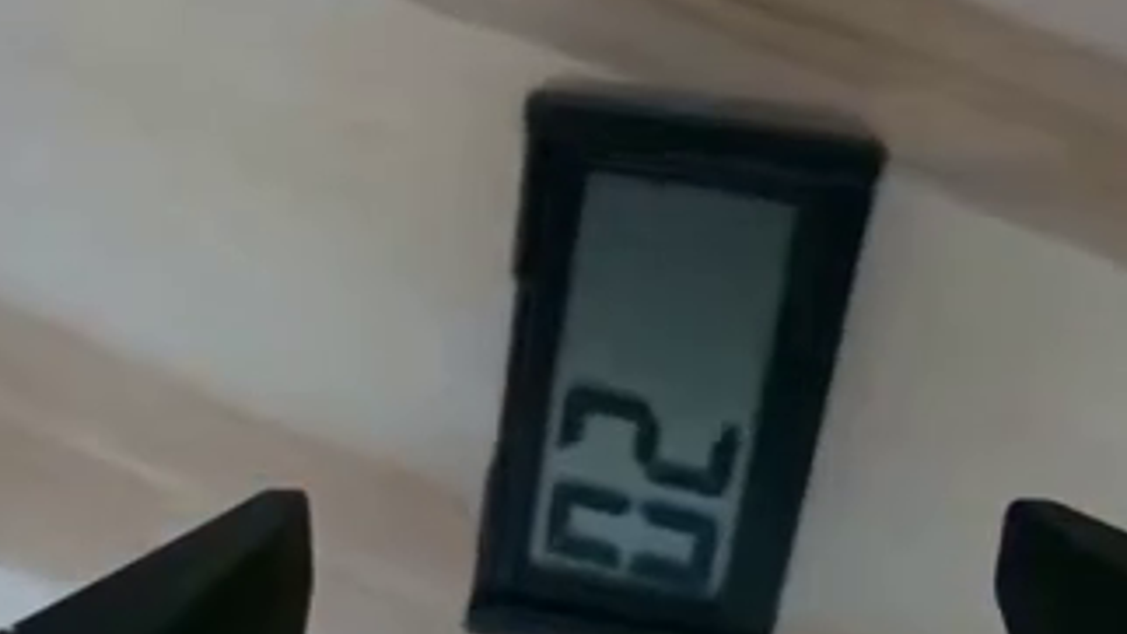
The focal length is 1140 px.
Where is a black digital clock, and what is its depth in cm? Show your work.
Position in the image: (666, 380)
Edge pixels: (507, 348), (823, 411)
Size in the image = √((823 − 507)² + (411 − 348)²) = 322 px
Physical size ≈ 3.5 cm
Distance = focal length × physical size / size in the image = 1140 × 3.5 / 322 = 12.4 cm
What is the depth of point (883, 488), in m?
0.137
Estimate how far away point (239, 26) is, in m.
0.127
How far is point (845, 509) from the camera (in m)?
0.138
